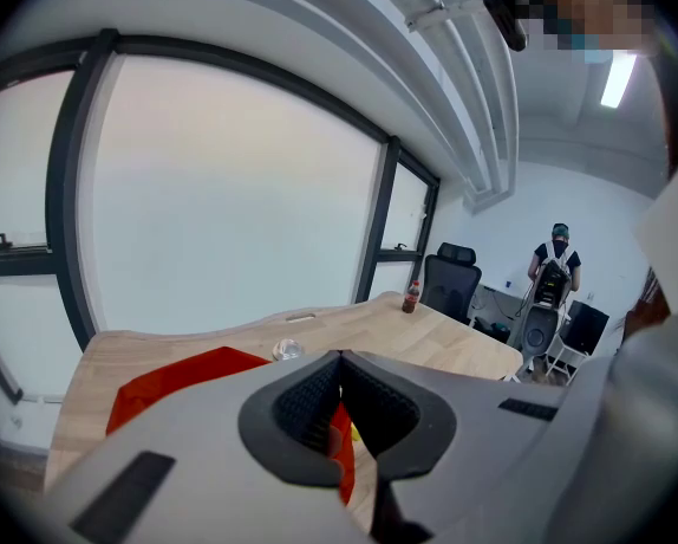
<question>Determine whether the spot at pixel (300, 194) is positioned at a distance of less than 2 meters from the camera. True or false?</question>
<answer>true</answer>
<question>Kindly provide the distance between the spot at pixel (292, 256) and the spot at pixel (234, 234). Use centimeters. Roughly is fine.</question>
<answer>They're about 33 centimeters apart.</answer>
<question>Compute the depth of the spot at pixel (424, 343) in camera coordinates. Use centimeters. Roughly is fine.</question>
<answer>It's 61 centimeters away.</answer>
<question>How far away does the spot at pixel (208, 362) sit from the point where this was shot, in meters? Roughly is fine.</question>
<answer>Its depth is about 0.14 meters.</answer>
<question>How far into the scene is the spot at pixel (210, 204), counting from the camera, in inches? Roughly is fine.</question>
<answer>It's 24 inches away.</answer>
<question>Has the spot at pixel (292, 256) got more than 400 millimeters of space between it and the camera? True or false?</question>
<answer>true</answer>
